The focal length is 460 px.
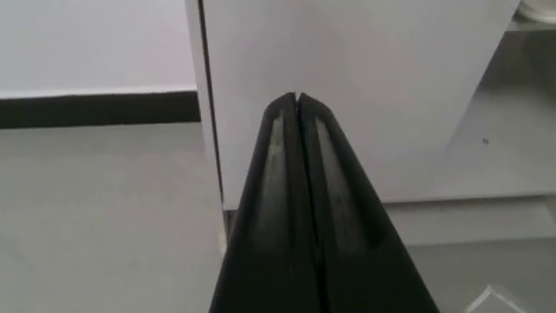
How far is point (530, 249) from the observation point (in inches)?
26.29

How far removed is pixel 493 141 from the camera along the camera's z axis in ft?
1.923

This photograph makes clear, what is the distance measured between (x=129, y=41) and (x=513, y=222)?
23.85 inches

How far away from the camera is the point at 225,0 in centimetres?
30.0

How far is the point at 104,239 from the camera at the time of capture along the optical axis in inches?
25.03

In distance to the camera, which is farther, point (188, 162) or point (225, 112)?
point (188, 162)

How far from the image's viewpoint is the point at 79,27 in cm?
60.2

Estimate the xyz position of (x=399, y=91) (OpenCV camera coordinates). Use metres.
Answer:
(0.103, -0.056, 0.391)

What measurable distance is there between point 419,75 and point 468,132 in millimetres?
251

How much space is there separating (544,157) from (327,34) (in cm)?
39.0

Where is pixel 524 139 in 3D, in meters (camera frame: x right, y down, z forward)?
(0.312, -0.022, 0.589)

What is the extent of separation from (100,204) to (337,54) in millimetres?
464

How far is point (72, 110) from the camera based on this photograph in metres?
0.703

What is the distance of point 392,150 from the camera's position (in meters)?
0.456

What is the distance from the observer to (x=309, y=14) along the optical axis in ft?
1.042

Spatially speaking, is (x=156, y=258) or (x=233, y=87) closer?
(x=233, y=87)

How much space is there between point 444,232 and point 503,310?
0.395ft

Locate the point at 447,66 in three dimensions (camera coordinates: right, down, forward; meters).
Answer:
(0.137, -0.074, 0.373)

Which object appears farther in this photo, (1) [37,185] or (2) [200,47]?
(1) [37,185]

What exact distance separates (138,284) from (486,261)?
47.7 centimetres

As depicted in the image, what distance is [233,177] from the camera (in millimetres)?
462
